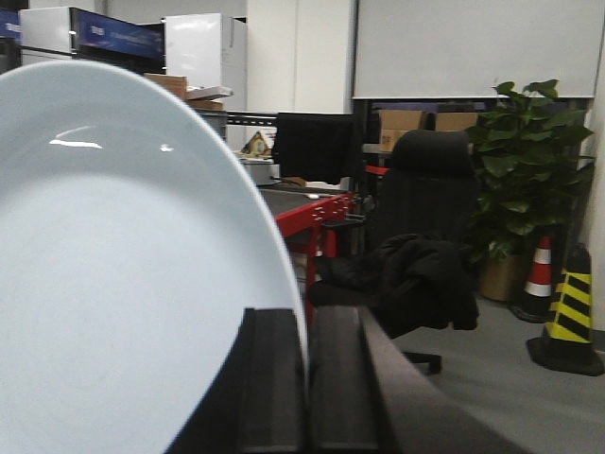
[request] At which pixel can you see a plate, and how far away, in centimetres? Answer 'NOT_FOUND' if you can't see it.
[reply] [124, 284], 17 cm
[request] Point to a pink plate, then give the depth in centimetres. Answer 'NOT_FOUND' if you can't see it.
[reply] NOT_FOUND
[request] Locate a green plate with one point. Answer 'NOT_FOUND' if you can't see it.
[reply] NOT_FOUND
